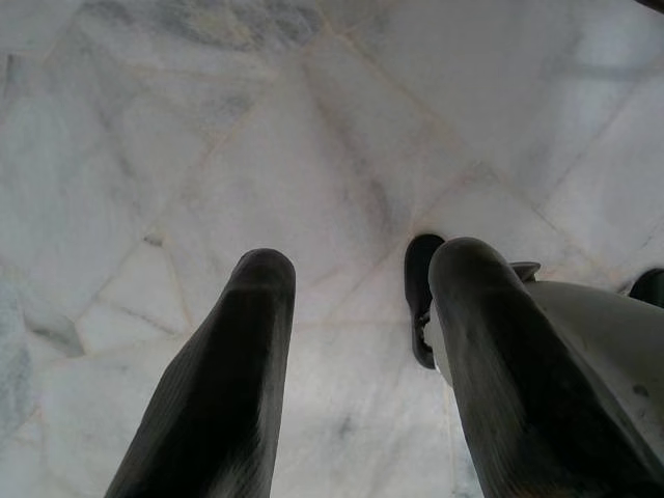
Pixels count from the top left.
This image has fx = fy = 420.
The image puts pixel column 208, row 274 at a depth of 25 inches.
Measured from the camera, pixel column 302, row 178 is 24 inches away.
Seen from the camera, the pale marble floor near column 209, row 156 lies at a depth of 25 inches.
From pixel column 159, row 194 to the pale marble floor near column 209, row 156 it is 4 inches.
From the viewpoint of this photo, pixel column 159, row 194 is 25 inches away.
